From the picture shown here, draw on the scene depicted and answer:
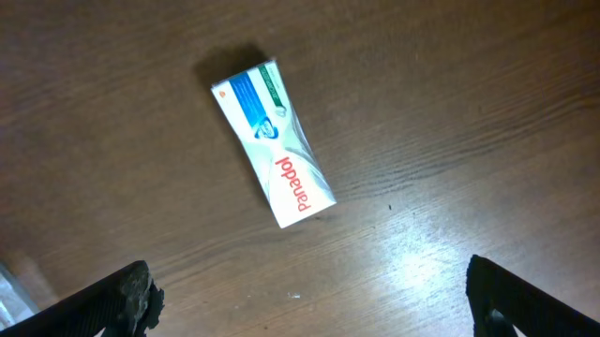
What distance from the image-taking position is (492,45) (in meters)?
0.26

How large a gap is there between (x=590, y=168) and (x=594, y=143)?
0.080 ft

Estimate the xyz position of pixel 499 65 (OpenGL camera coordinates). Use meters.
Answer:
(0.179, 0.091, -0.267)

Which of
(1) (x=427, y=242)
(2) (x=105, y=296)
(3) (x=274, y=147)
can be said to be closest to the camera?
(2) (x=105, y=296)

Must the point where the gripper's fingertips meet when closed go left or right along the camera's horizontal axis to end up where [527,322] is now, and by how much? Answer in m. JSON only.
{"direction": "right", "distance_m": 0.053}

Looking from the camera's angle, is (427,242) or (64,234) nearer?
(64,234)

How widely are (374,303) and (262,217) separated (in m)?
0.14

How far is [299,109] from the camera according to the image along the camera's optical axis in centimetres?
25.5

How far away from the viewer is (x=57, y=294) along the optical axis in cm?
26.4

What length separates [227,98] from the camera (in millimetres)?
217

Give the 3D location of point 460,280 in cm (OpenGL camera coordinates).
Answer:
(16.7, -11.5, -30.8)

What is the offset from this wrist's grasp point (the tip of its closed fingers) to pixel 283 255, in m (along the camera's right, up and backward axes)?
(-0.012, -0.046, -0.186)

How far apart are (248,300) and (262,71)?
20.8cm

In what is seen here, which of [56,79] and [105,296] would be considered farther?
[56,79]

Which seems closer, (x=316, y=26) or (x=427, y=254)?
(x=316, y=26)

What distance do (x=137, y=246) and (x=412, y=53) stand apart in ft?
0.95

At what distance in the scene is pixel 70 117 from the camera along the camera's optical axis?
23.6 cm

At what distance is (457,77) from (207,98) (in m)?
0.21

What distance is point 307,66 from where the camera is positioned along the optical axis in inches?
9.81

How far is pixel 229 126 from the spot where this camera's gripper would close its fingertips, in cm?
18.0

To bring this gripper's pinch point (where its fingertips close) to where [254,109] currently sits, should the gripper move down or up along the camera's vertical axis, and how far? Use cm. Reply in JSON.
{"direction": "up", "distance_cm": 7.7}

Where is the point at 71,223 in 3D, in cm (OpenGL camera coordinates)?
(-19.0, -4.7, -25.3)

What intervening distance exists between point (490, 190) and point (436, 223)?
0.06m

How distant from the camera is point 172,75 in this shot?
239 mm

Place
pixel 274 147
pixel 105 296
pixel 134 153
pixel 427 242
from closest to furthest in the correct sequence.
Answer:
pixel 105 296 < pixel 274 147 < pixel 134 153 < pixel 427 242

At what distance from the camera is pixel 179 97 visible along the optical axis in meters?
0.24

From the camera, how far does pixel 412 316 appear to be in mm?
311
